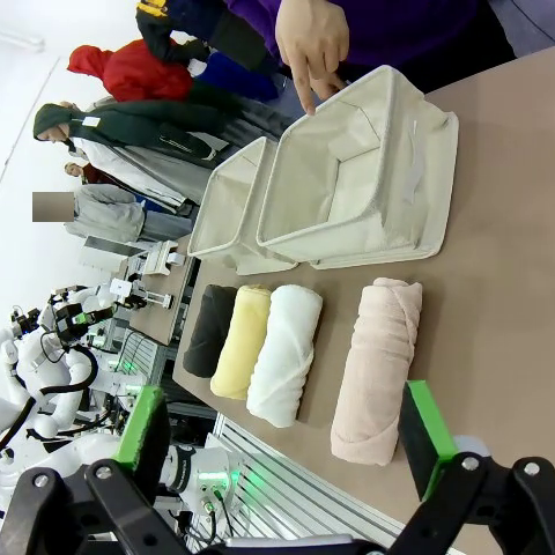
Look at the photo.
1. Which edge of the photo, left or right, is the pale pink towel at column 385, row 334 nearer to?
right
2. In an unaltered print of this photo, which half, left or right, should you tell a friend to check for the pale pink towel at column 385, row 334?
right
